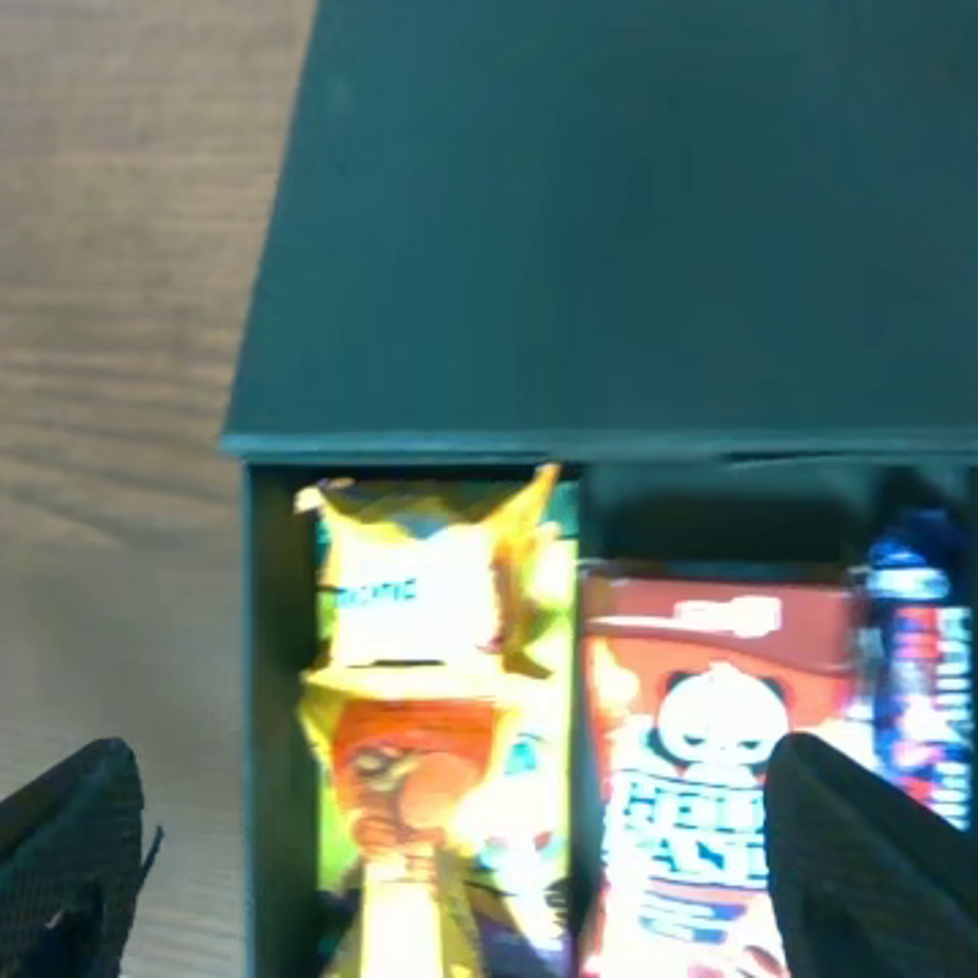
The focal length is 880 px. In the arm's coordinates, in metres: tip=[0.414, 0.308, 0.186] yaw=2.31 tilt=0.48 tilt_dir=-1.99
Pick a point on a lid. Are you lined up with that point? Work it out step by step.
Lid: pixel (669, 234)
Going straight down, the gripper lands at: (559, 615)
Error right in the picture ≈ 0.029 m
Error up in the picture ≈ 0.099 m
Picture right, in the arm's axes = (cos(yaw), sin(yaw)) = (cos(2.31), sin(2.31)) = (-0.674, 0.739)
Picture up, in the arm's axes = (-sin(yaw), cos(yaw)) = (-0.739, -0.674)
Move = error right · picture right + error up · picture up = 0.029 · (-0.674, 0.739) + 0.099 · (-0.739, -0.674) = (-0.093, -0.045) m
Goal = tip + move = (0.414, 0.308) + (-0.093, -0.045) = (0.321, 0.263) m
Distance to move = √((-0.093)² + (-0.045)²) = 0.103 m
Lined up (within 0.02 m)? 0.103 ≥ 0.02, so no
